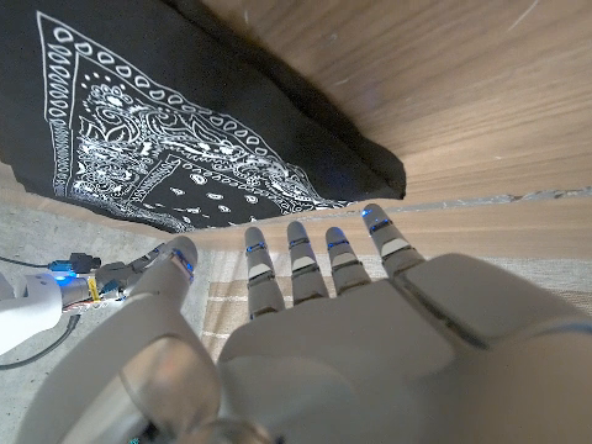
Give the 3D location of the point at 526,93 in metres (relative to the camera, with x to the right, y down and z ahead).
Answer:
(0.103, -0.054, 0.145)

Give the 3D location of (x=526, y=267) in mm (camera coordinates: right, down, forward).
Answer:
(330, 62, 456)

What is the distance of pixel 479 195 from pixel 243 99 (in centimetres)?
21.7

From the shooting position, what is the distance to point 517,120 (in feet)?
0.534

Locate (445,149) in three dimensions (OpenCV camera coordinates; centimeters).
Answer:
(9.5, -4.3, 19.6)

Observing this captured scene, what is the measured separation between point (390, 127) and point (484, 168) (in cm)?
8.4

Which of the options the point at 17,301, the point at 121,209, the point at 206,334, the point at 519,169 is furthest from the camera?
the point at 206,334

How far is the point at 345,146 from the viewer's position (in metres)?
0.186

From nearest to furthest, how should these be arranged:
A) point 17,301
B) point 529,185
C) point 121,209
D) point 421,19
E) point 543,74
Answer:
point 421,19 → point 543,74 → point 529,185 → point 17,301 → point 121,209

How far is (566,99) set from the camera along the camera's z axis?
147 mm

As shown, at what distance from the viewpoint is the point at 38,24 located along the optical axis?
0.372ft

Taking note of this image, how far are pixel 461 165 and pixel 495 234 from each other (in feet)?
0.654

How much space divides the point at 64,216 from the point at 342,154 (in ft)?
2.634

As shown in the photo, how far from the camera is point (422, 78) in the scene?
139 mm

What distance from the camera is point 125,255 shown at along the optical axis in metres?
0.767

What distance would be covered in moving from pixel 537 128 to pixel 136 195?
0.385 m

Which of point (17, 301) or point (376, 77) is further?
point (17, 301)

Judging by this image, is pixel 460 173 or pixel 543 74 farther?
pixel 460 173

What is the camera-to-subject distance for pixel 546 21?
112mm

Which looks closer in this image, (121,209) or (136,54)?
(136,54)

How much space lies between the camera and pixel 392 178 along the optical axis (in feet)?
0.705

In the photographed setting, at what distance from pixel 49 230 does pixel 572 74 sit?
91.4 cm

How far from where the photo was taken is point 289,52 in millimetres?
128
